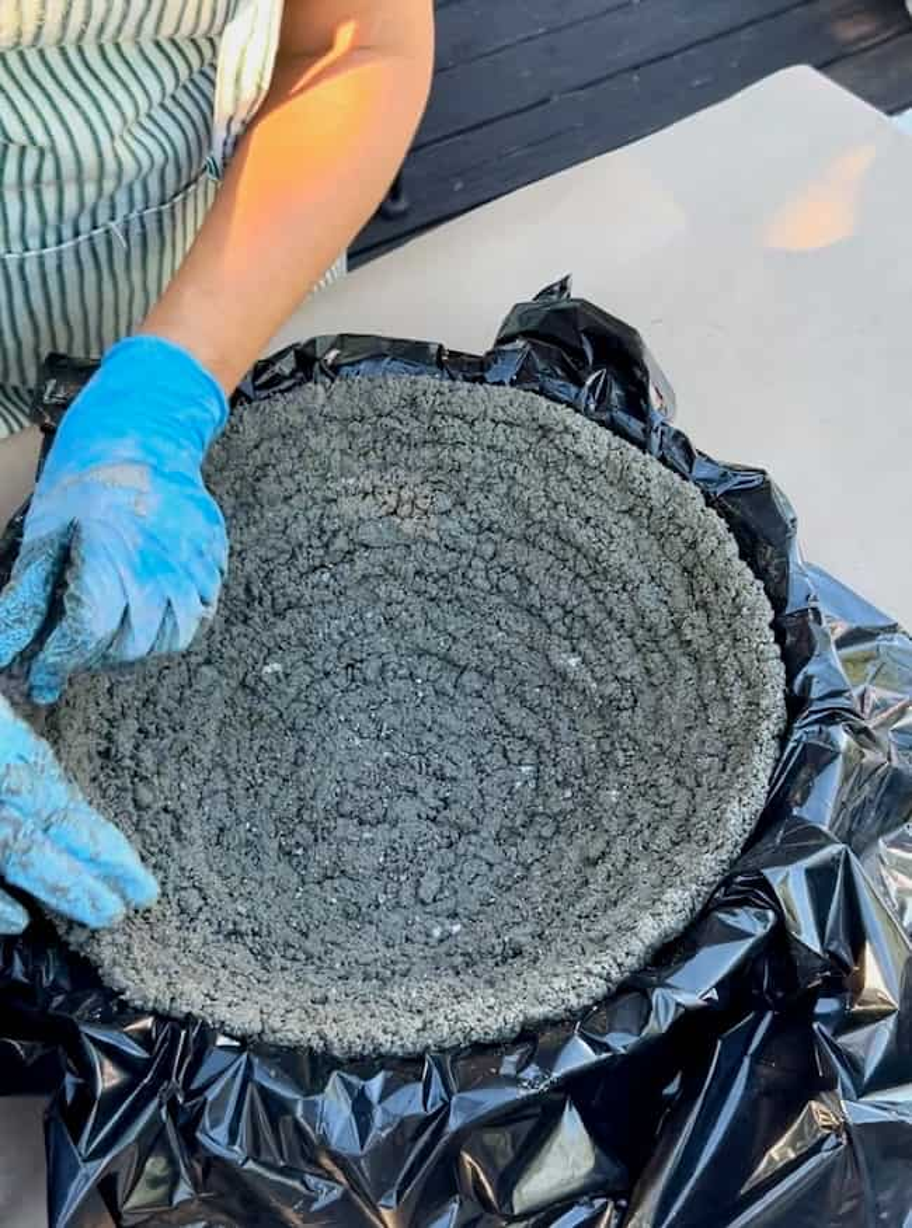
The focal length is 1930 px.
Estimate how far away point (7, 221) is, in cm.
109.2
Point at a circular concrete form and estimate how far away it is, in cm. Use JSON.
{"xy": [431, 727], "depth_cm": 116.7}
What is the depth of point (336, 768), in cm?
114.8
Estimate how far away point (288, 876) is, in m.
1.098
